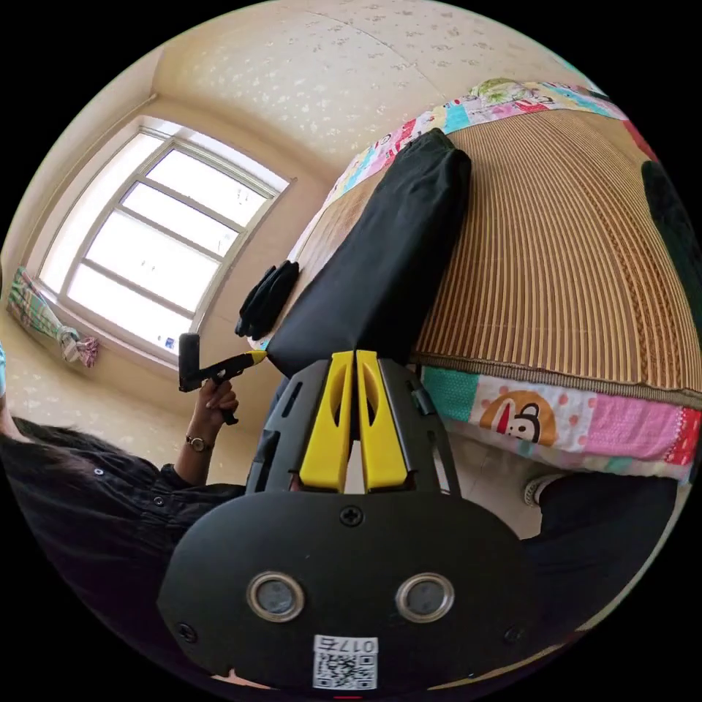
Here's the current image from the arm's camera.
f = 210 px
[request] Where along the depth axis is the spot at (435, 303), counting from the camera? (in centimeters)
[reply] 25.1
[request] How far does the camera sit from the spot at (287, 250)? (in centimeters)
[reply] 154.8
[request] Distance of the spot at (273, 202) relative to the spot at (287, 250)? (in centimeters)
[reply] 48.0
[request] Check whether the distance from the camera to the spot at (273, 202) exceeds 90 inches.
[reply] no
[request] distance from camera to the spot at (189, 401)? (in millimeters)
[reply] 1281
